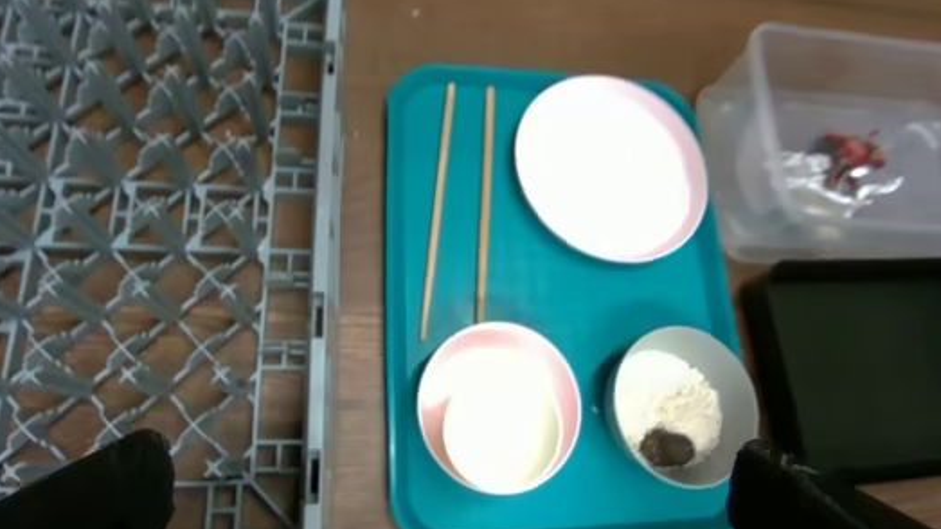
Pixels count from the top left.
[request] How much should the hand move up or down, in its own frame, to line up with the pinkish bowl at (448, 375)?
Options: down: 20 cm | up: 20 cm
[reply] down: 20 cm
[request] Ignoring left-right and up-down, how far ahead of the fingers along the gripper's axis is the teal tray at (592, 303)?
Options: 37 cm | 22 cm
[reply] 37 cm
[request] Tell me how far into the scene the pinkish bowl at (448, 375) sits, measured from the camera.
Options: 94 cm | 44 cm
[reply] 44 cm
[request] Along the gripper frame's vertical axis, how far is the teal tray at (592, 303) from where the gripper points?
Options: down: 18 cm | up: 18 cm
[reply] down: 18 cm
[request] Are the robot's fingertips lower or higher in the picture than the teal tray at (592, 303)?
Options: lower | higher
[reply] lower
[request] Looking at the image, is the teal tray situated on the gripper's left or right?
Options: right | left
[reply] right
